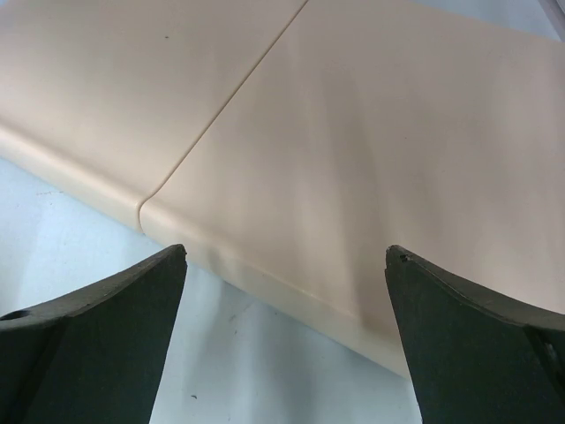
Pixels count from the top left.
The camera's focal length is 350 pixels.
Operator: please estimate depth for the spot at pixel column 492, row 94
Robot: ~236 millimeters
Operator: Which is further into the scene, the spot at pixel column 21, row 89 or the spot at pixel column 379, row 214?
Robot: the spot at pixel column 21, row 89
Operator: camera distance: the spot at pixel column 434, row 175 less than the spot at pixel column 351, row 337?
Robot: no
Operator: Camera distance of the spot at pixel column 244, row 361?
Robot: ~183 millimeters
Operator: Quick check: how far is the spot at pixel column 244, row 361 from the spot at pixel column 351, row 337?
Robot: ~59 millimeters
